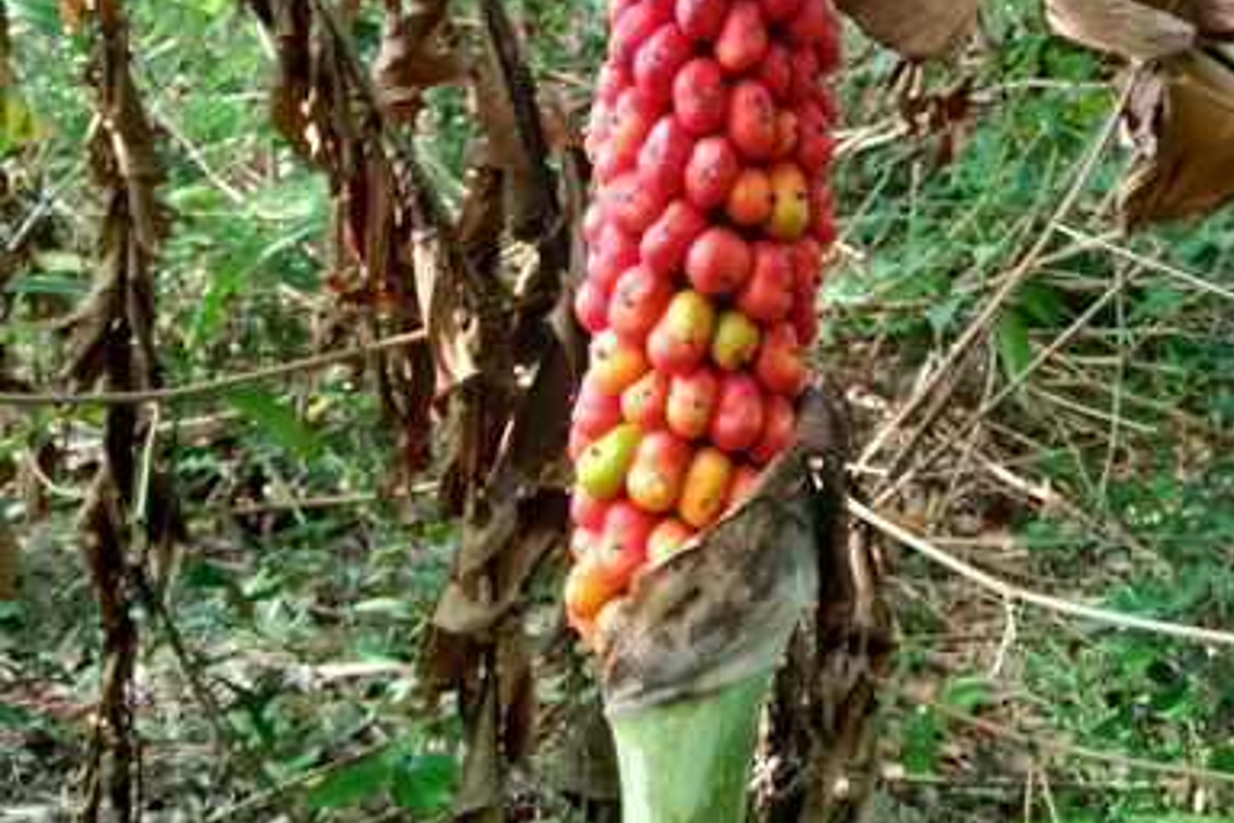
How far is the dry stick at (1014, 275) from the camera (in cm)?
86.3
